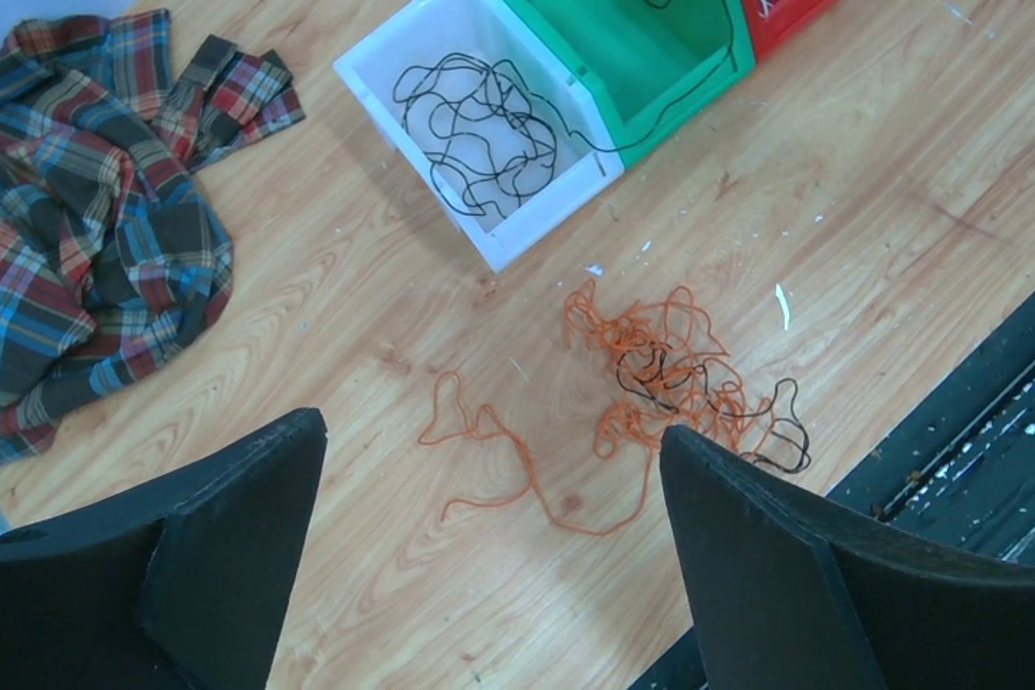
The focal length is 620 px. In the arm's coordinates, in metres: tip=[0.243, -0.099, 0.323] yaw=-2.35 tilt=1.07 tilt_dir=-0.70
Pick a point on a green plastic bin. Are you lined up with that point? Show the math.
Green plastic bin: at (657, 53)
Where the gripper would land if lowered straight down: (559, 456)
Error right in the picture ≈ 0.078 m
Error up in the picture ≈ 0.313 m
Picture right, in the arm's axes = (cos(yaw), sin(yaw)) = (cos(-2.35), sin(-2.35)) = (-0.703, -0.711)
Picture up, in the arm's axes = (-sin(yaw), cos(yaw)) = (0.711, -0.703)
Move = error right * picture right + error up * picture up = 0.078 * (-0.703, -0.711) + 0.313 * (0.711, -0.703) = (0.168, -0.275) m
Goal = tip + move = (0.243, -0.099) + (0.168, -0.275) = (0.411, -0.374) m
Distance to move = sqrt(0.168^2 + (-0.275)^2) = 0.322 m
Lined up (within 0.02 m)? 0.322 >= 0.02, so no
